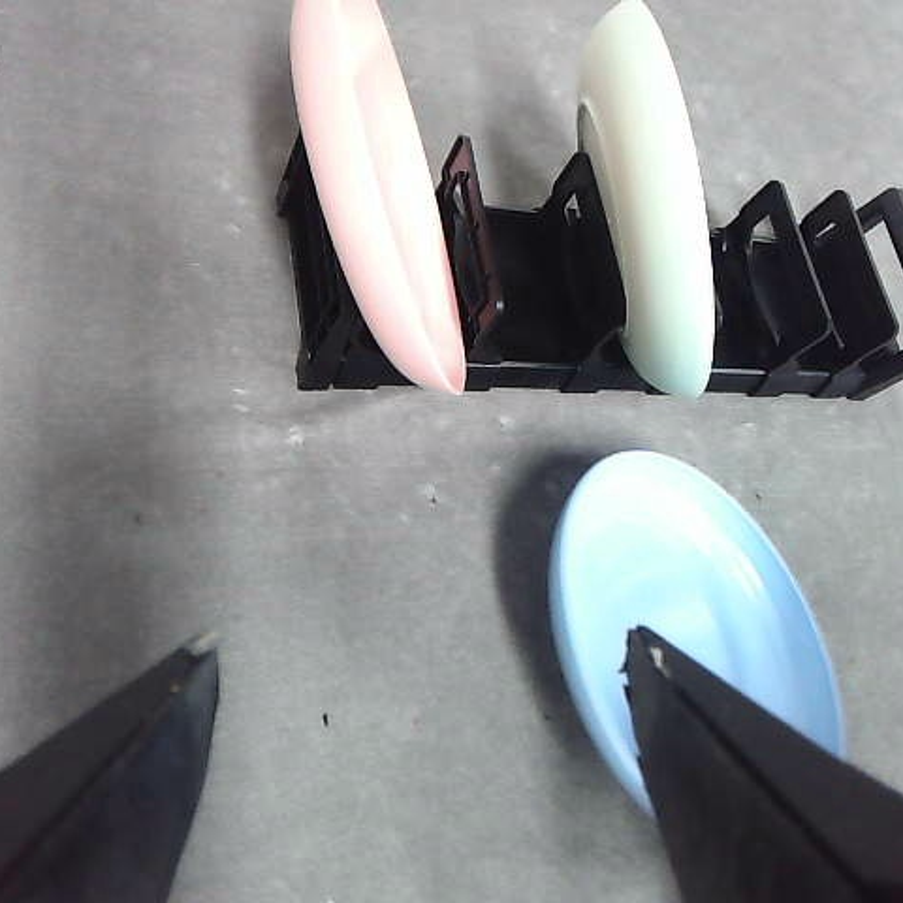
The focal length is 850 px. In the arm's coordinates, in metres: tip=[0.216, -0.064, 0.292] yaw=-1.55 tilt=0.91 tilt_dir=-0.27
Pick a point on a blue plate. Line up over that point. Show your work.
Blue plate: at (659, 550)
Spot straight below the gripper: (205, 828)
Gap right in the picture ≈ 0.228 m
Gap up in the picture ≈ 0.144 m
Picture right, in the arm's axes = (cos(yaw), sin(yaw)) = (cos(-1.55), sin(-1.55)) = (0.021, -1.000)
Picture up, in the arm's axes = (-sin(yaw), cos(yaw)) = (1.000, 0.021)
Move = gap right × picture right + gap up × picture up = 0.228 × (0.021, -1.000) + 0.144 × (1.000, 0.021) = (0.149, -0.225) m
Goal = tip + move = (0.216, -0.064) + (0.149, -0.225) = (0.365, -0.289) m
Length of the move = √(0.149² + (-0.225)²) = 0.270 m
Lined up to begin with (within 0.02 m)? 0.270 ≥ 0.02, so no
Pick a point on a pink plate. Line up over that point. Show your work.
Pink plate: at (365, 155)
Spot straight below the gripper: (205, 828)
Gap right in the picture ≈ 0.013 m
Gap up in the picture ≈ 0.212 m
Picture right, in the arm's axes = (cos(yaw), sin(yaw)) = (cos(-1.55), sin(-1.55)) = (0.021, -1.000)
Picture up, in the arm's axes = (-sin(yaw), cos(yaw)) = (1.000, 0.021)
Move = gap right × picture right + gap up × picture up = 0.013 × (0.021, -1.000) + 0.212 × (1.000, 0.021) = (0.212, -0.009) m
Goal = tip + move = (0.216, -0.064) + (0.212, -0.009) = (0.428, -0.073) m
Length of the move = √(0.212² + (-0.009)²) = 0.212 m
Lined up to begin with (within 0.02 m)? 0.212 ≥ 0.02, so no
